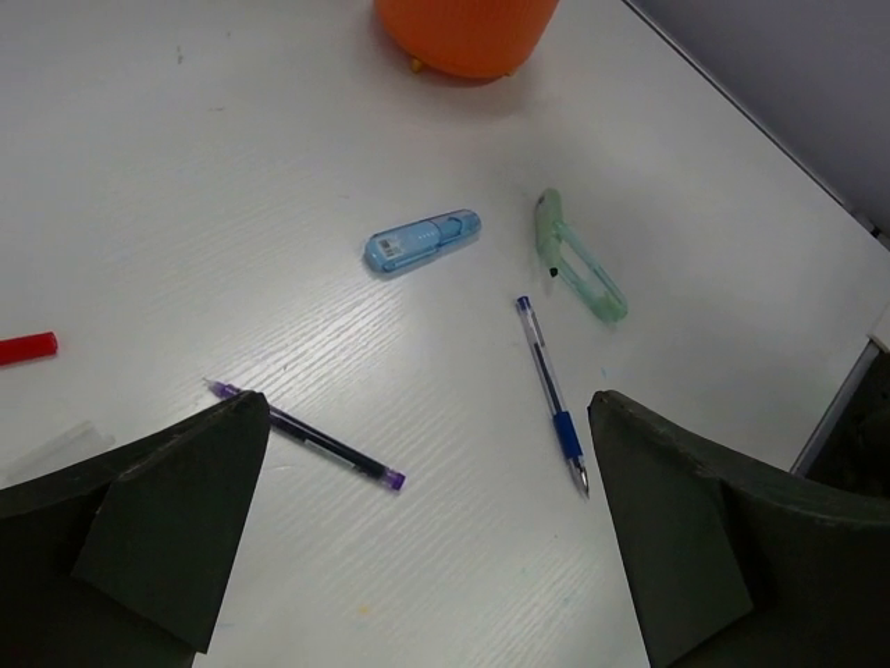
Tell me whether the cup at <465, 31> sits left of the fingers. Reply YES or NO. NO
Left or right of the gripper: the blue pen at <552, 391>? right
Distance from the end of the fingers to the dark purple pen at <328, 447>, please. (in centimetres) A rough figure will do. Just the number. 16
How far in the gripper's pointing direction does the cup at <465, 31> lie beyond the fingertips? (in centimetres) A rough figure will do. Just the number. 35
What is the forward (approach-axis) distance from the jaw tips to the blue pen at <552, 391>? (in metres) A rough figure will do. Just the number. 0.12
